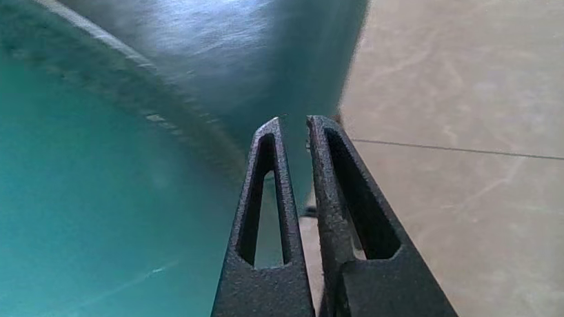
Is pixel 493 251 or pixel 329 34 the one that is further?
pixel 493 251

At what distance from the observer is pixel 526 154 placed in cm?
92.2

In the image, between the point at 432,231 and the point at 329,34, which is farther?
the point at 432,231

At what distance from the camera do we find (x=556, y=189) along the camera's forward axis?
0.863 metres

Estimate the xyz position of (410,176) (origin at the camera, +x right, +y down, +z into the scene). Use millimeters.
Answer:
(263, 37, 925)

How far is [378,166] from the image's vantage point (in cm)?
95.0

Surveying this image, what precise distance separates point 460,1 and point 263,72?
1.212 meters

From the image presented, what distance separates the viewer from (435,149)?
0.959 metres

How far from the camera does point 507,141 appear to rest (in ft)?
3.101

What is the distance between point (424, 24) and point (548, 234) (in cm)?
66.6

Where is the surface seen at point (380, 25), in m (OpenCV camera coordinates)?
(0.276, -0.378, 1.255)

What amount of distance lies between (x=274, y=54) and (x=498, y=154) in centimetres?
80.1

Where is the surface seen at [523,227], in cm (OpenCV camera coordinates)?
(43.8, 12.6, 82.3)

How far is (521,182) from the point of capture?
880 millimetres

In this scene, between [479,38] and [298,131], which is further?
[479,38]

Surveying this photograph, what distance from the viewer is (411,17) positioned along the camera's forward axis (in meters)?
1.257

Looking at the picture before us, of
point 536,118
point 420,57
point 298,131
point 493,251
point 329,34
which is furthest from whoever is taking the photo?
point 420,57

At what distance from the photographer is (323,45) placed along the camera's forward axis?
288mm

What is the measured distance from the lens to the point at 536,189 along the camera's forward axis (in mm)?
867

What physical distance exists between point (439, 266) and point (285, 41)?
0.646 metres

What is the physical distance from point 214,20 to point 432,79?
35.44 inches

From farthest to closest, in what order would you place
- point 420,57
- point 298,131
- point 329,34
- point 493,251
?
1. point 420,57
2. point 493,251
3. point 329,34
4. point 298,131

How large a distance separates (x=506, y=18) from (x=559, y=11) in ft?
0.451
